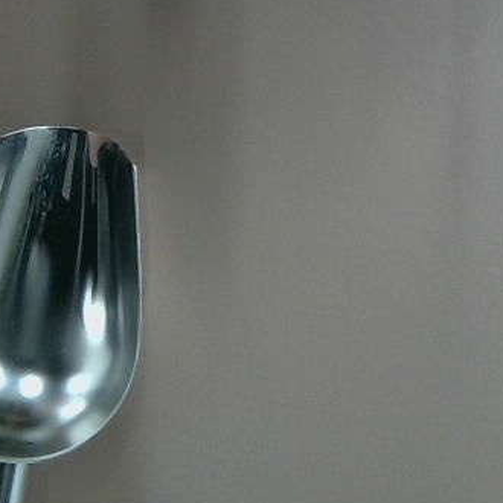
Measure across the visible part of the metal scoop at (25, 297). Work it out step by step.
Real size ≈ 15.7 cm
Endpoints: (25, 130), (25, 482)
Size in the image = 482 − 130 = 352 px
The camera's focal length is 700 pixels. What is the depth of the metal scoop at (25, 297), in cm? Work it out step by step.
Depth = focal length × real size / size in the image = 700 × 15.7 / 352 = 31.2 cm
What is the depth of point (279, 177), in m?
0.35
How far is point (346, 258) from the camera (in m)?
0.35
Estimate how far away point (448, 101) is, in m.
0.35
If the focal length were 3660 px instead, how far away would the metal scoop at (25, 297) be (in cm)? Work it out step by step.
Depth = focal length × real size / size in the image = 3660 × 15.7 / 352 = 163.2 cm
